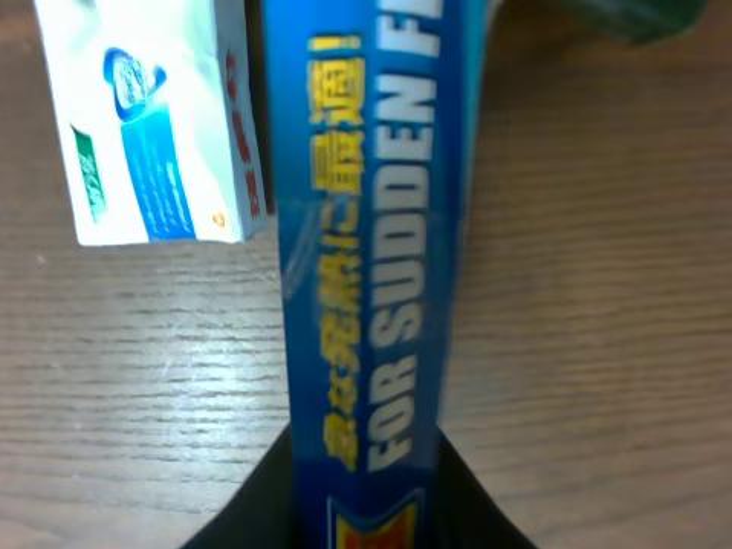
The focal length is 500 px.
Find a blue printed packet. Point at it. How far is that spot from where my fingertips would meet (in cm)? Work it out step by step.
Where the fingertips would meet: pixel (359, 455), depth ≈ 9.5 cm
Blue printed packet: pixel (145, 58), depth ≈ 12.3 cm
Forward = object depth − fingertip depth = 12.3 − 9.5 = 2.8 cm
Right of the fingertips ≈ -5.3 cm
Down from the fingertips ≈ -8.8 cm
Total distance = √(forward² + right² + down²) = √(2.8² + (-5.3)² + (-8.8)²) = 10.6 cm
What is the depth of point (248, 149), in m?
0.138
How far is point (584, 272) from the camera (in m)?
0.162
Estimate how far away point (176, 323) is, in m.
0.174
